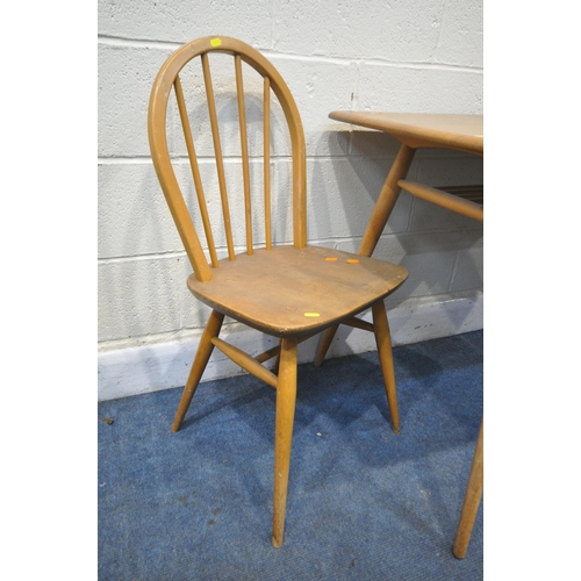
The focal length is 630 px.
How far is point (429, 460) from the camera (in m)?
1.268
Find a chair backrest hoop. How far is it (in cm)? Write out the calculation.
Position in the image: (164, 152)
Opposite edges: (208, 36), (210, 278)
Span in pixels = sqrt((210 - 208)^2 + (278 - 36)^2) = 242 px
True span ≈ 42.2 cm
Depth = focal length * true span / span in pixels = 630 * 42.2 / 242 = 109.9 cm
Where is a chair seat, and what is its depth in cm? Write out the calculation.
Position in the image: (296, 288)
Opposite edges: (194, 293), (406, 277)
Span in pixels = sqrt((406 - 194)^2 + (293 - 277)^2) = 213 px
True span ≈ 37.2 cm
Depth = focal length * true span / span in pixels = 630 * 37.2 / 213 = 110.0 cm
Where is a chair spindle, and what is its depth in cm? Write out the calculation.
Position in the image: (217, 152)
Opposite edges: (206, 52), (231, 259)
Span in pixels = sqrt((231 - 206)^2 + (259 - 52)^2) = 209 px
True span ≈ 39.4 cm
Depth = focal length * true span / span in pixels = 630 * 39.4 / 209 = 118.8 cm
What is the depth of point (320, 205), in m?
1.453
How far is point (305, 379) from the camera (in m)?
1.520
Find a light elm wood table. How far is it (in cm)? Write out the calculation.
Position in the image: (446, 198)
Opposite edges: (415, 114), (464, 553)
Span in pixels = sqrt((464 - 415)^2 + (553 - 114)^2) = 442 px
True span ≈ 80.1 cm
Depth = focal length * true span / span in pixels = 630 * 80.1 / 442 = 114.2 cm
